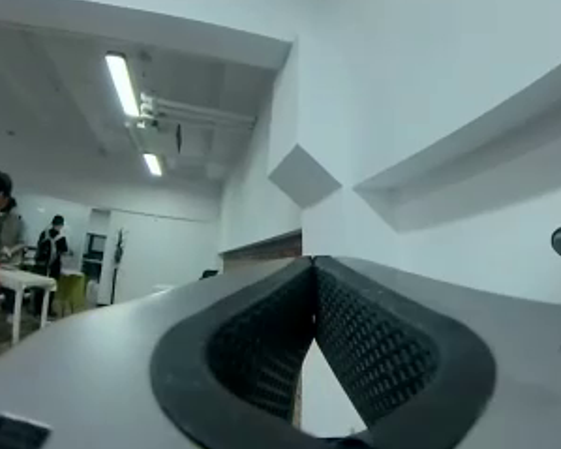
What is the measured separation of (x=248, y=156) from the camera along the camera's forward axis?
3.403 meters

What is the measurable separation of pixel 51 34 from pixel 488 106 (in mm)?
4095

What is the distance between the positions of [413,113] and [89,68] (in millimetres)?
4073

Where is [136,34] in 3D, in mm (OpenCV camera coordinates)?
(-702, -811, 1045)

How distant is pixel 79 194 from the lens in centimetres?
558.7

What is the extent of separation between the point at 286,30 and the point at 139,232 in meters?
6.145

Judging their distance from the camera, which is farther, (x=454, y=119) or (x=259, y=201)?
(x=259, y=201)

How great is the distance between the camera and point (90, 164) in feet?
18.741

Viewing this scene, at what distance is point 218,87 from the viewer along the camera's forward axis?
3194 mm

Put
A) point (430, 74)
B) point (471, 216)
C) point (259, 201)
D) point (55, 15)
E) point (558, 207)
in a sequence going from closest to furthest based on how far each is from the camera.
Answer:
1. point (558, 207)
2. point (430, 74)
3. point (471, 216)
4. point (55, 15)
5. point (259, 201)

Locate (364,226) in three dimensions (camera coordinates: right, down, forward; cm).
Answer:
(26.7, 1.3, 90.6)

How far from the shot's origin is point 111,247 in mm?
6098

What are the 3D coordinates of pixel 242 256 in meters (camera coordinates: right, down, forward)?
(-0.510, 0.442, 4.070)

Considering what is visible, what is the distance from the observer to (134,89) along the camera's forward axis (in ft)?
8.890

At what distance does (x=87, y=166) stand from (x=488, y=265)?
703.6 centimetres

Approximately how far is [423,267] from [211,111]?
9.430 ft

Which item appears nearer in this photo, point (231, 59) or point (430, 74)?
point (430, 74)

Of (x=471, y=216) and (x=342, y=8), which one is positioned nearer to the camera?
(x=471, y=216)

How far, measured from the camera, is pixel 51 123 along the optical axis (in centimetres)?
458.1

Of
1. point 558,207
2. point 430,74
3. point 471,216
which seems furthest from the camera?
point 471,216

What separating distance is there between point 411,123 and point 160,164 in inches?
217.05

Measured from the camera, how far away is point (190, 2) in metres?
0.966

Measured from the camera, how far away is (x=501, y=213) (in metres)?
0.554
